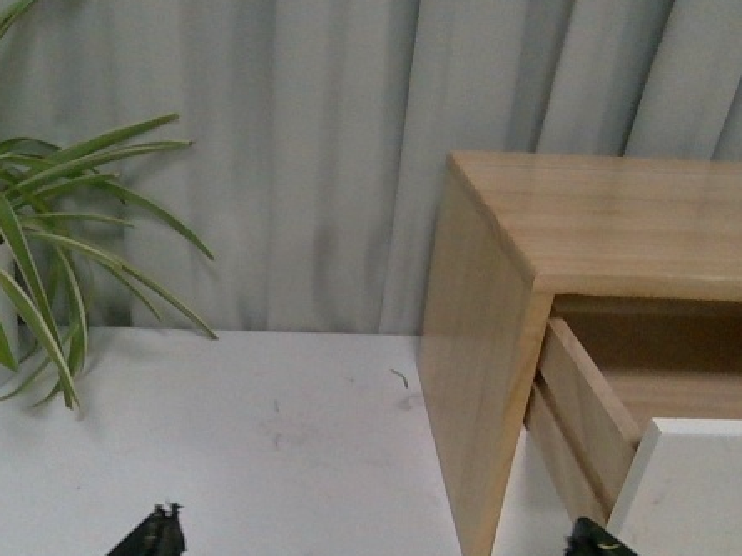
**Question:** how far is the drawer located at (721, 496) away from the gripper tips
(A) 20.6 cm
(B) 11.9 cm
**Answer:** A

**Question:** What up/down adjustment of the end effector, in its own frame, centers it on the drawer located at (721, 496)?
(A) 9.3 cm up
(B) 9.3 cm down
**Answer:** B

